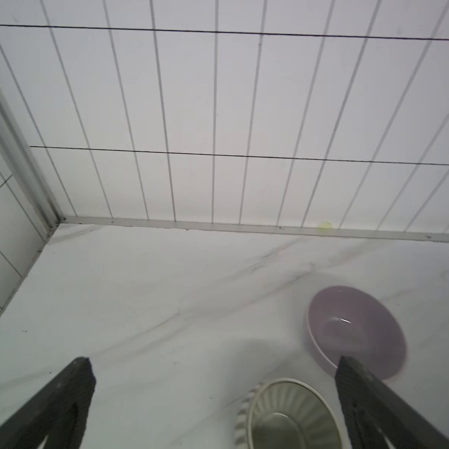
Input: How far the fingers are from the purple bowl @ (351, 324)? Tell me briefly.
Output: I'd put it at 32.8 centimetres.
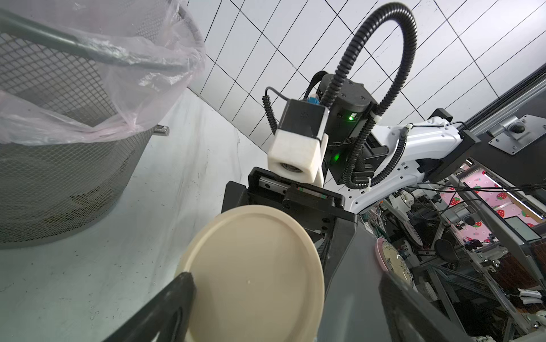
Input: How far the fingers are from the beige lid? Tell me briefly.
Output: I'd put it at 2.1 centimetres.
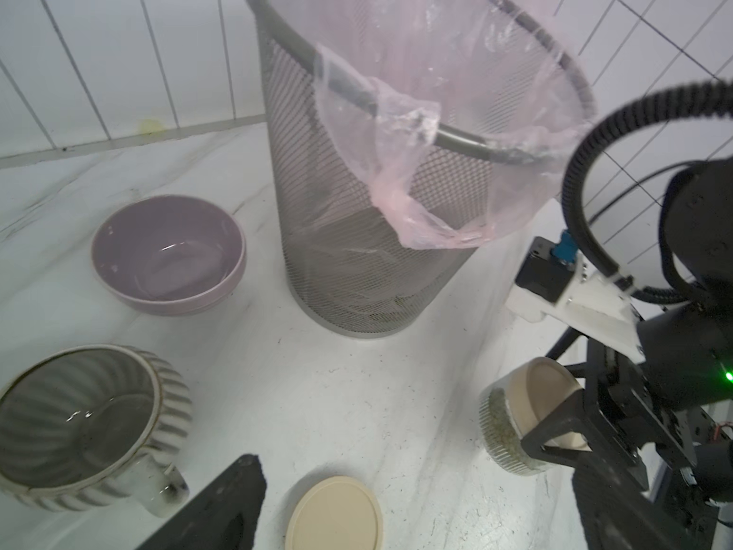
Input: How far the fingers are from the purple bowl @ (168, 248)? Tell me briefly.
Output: I'd put it at 34.9 centimetres.
